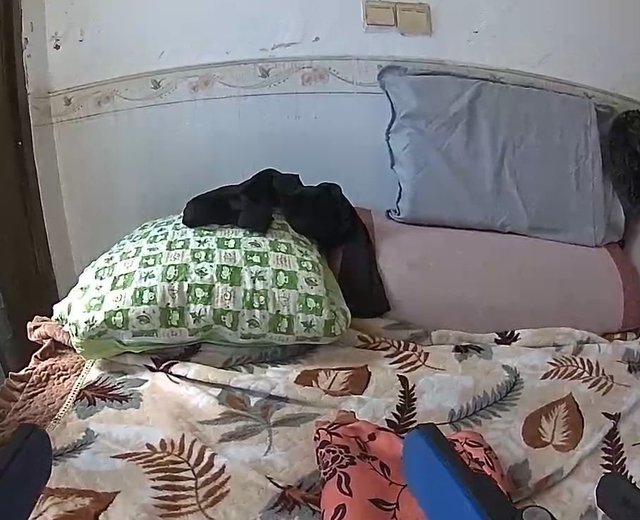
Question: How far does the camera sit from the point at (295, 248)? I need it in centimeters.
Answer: about 80.7cm

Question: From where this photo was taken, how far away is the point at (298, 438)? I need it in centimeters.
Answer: about 57.1cm

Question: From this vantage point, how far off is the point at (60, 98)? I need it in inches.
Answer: about 41.9in

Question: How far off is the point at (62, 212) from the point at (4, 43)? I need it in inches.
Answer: about 22.9in

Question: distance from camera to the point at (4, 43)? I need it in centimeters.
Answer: about 85.4cm

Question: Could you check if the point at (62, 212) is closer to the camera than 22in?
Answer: no

